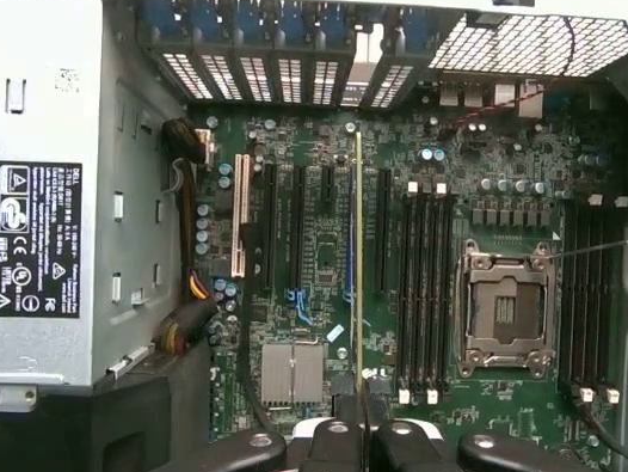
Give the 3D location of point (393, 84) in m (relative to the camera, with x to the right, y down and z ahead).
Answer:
(0.048, -0.091, 0.281)

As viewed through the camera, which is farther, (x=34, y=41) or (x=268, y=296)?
(x=268, y=296)

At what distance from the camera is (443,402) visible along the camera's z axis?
341 mm

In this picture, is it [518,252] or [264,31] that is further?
[518,252]

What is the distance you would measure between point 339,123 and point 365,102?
29mm

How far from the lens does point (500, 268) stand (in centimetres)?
34.2

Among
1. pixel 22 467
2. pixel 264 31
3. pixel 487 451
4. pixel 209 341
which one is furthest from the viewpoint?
pixel 209 341

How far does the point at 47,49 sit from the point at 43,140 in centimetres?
3.7

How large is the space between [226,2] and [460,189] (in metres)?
0.209

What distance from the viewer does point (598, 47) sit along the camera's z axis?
260 millimetres

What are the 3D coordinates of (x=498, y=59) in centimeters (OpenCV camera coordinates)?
(11.4, -10.9, 28.5)

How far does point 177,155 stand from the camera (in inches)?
11.58

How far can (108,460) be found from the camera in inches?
8.31

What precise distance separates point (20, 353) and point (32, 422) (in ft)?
0.094

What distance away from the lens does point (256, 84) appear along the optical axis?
0.294 metres

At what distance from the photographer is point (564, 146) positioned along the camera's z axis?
0.348 meters

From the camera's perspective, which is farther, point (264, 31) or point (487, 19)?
point (264, 31)

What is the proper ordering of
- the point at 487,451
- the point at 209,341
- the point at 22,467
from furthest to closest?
1. the point at 209,341
2. the point at 22,467
3. the point at 487,451

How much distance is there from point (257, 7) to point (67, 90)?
0.092 metres

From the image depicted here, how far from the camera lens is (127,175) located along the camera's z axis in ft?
0.765

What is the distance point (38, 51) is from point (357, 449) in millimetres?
197

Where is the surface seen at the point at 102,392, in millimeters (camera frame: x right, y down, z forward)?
(-89, 66, 200)

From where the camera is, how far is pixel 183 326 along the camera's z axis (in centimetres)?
27.5
